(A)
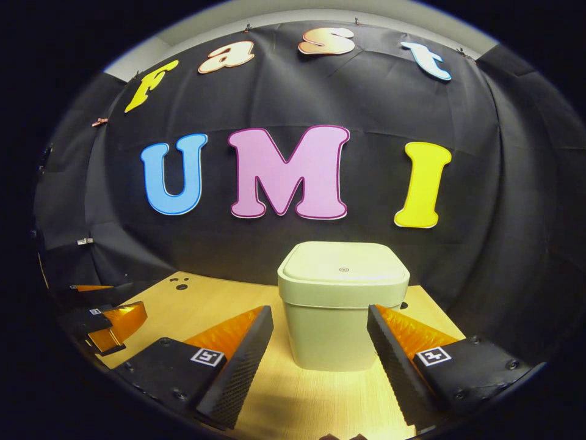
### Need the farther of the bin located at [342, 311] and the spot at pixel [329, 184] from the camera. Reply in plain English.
Between the bin located at [342, 311] and the spot at pixel [329, 184], the one lying at greater depth is the spot at pixel [329, 184].

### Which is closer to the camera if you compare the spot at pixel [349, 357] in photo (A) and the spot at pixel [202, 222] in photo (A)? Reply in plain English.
When the spot at pixel [349, 357] in photo (A) and the spot at pixel [202, 222] in photo (A) are compared by distance to the camera, the closer is the spot at pixel [349, 357] in photo (A).

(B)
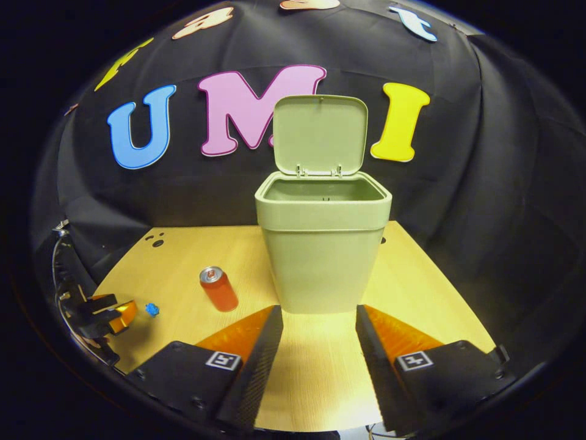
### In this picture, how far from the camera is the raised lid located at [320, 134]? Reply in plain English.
The photo places the raised lid located at [320, 134] at a depth of 361 millimeters.

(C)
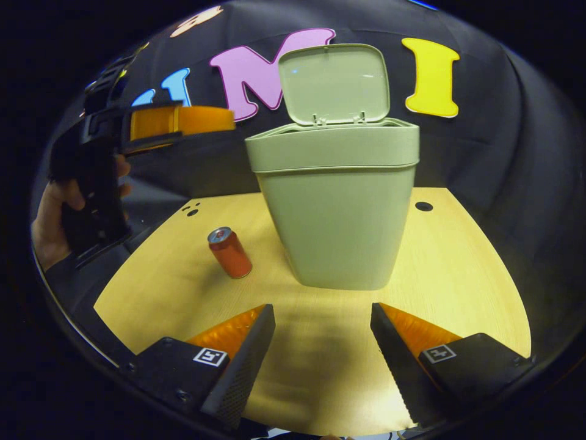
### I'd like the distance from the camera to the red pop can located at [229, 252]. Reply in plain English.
The distance between the lens and the red pop can located at [229, 252] is 359 millimeters.

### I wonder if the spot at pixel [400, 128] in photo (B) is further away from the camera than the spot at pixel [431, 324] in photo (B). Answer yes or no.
Yes

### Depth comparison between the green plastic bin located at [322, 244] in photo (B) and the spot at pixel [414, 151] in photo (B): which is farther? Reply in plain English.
Looking at the green plastic bin located at [322, 244] in photo (B) and the spot at pixel [414, 151] in photo (B), the one further back is the spot at pixel [414, 151] in photo (B).

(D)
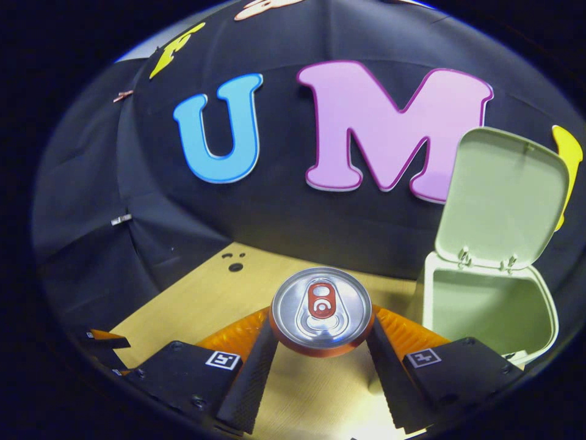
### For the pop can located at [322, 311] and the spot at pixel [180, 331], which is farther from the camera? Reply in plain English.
Between the pop can located at [322, 311] and the spot at pixel [180, 331], the object deeper in the scene is the spot at pixel [180, 331].

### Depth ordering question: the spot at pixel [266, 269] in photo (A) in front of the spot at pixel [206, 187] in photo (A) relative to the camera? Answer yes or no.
No

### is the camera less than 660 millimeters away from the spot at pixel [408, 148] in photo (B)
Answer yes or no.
Yes

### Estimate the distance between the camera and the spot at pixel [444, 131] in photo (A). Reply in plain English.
The depth at the spot at pixel [444, 131] in photo (A) is 400 millimeters.

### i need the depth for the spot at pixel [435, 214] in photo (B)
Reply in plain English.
The depth at the spot at pixel [435, 214] in photo (B) is 634 millimeters.

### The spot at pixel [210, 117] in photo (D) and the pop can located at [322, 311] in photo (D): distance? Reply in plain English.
The Euclidean distance from the spot at pixel [210, 117] in photo (D) to the pop can located at [322, 311] in photo (D) measures 485 millimeters.

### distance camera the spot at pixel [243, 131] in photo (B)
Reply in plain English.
The spot at pixel [243, 131] in photo (B) appears at a camera distance of 474 millimeters.

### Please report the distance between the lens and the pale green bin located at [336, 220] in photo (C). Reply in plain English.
The distance from the camera to the pale green bin located at [336, 220] in photo (C) is 232 millimeters.

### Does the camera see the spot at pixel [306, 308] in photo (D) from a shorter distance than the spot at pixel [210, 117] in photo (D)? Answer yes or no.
Yes

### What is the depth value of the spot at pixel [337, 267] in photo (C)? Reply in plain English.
The depth of the spot at pixel [337, 267] in photo (C) is 285 millimeters.

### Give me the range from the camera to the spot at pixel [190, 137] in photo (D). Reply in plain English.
The camera sees the spot at pixel [190, 137] in photo (D) at a depth of 401 millimeters.

